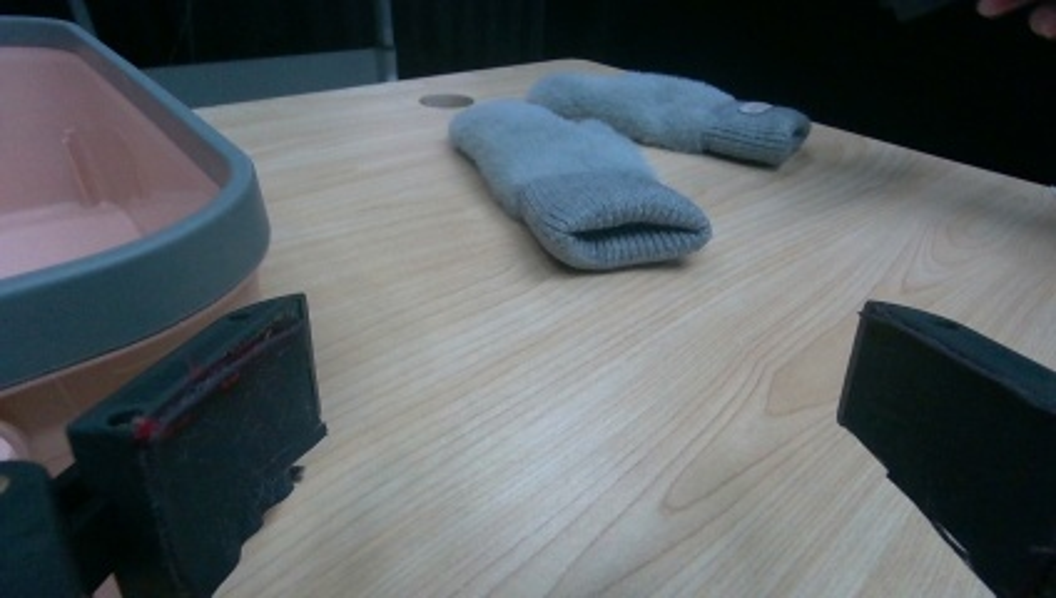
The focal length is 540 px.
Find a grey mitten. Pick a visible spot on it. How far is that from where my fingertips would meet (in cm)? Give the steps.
Where the fingertips would meet: pixel (574, 335), depth ≈ 11.4 cm
Grey mitten: pixel (673, 113), depth ≈ 40.7 cm
Forward = object depth − fingertip depth = 40.7 − 11.4 = 29.3 cm
Right of the fingertips ≈ 10.0 cm
Down from the fingertips ≈ -14.8 cm
Distance = √(forward² + right² + down²) = √(29.3² + 10.0² + (-14.8)²) = 34.3 cm
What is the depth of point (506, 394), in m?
0.191
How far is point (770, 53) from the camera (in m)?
0.632
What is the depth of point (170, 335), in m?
0.094
